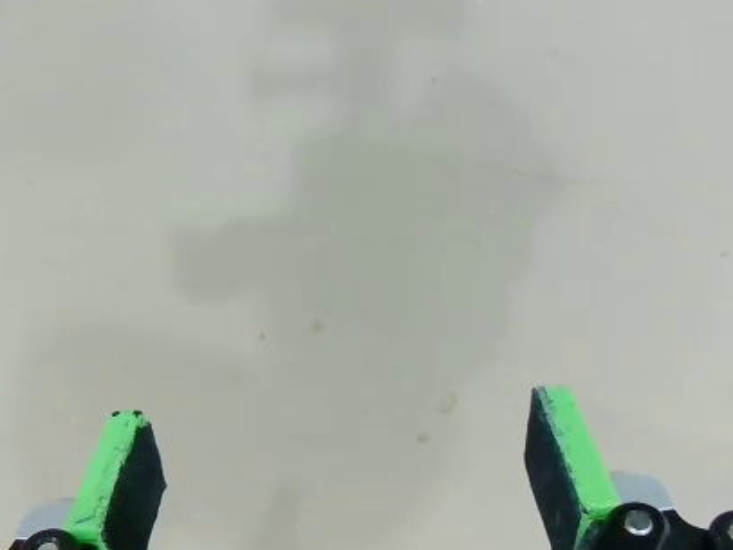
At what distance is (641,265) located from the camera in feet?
1.00

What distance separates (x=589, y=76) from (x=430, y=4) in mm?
79

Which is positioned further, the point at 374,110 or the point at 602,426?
the point at 602,426

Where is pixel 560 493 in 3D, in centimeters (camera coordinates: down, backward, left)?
(3.9, -10.8, -3.5)

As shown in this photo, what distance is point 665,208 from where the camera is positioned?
0.30 meters

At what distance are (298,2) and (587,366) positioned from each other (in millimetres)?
221

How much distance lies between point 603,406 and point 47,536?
0.29 meters

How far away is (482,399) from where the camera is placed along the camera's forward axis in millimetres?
317

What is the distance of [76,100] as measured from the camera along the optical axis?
0.26 meters

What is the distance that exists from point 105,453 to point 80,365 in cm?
19.9

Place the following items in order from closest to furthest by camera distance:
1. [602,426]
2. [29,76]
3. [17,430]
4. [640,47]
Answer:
[29,76], [640,47], [17,430], [602,426]

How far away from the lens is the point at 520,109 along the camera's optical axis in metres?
0.28

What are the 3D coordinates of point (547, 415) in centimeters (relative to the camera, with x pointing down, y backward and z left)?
(2.7, -12.0, -3.5)

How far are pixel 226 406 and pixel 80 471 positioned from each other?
0.09 meters

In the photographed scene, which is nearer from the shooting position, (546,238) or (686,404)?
(546,238)

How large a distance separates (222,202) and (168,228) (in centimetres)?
2.7

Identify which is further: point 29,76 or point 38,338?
point 38,338

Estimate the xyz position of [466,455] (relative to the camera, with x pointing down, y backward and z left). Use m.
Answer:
(0.092, -0.326, -0.052)

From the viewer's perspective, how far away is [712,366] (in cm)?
32.7

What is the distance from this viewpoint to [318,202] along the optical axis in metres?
0.28

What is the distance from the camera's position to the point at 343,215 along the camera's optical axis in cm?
28.4

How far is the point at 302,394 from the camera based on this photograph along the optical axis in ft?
1.01

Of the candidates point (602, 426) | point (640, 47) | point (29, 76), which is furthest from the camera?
point (602, 426)
